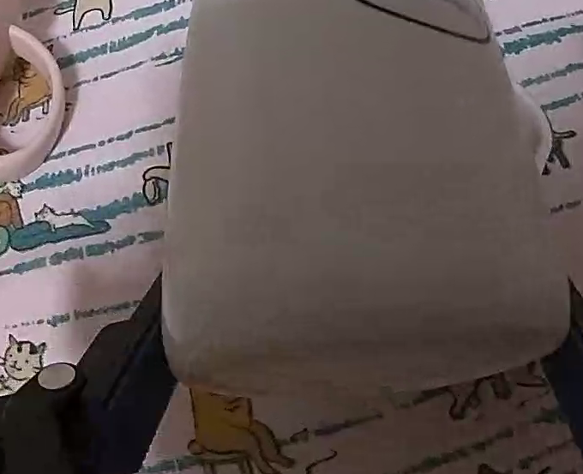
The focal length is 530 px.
Q1. What's the distance from my viewpoint to the surface at (544, 434)?
a) 118 mm
b) 65 mm
A1. a

Q2. need distance the white mug at (355, 125) to the surface at (173, 79)
a) 127 mm
b) 191 mm
c) 288 mm
d) 434 mm
A2. a

Q3. How far does the white mug at (355, 125) lie from the point of view of this shot?
a) 37 mm
b) 80 mm
A3. b

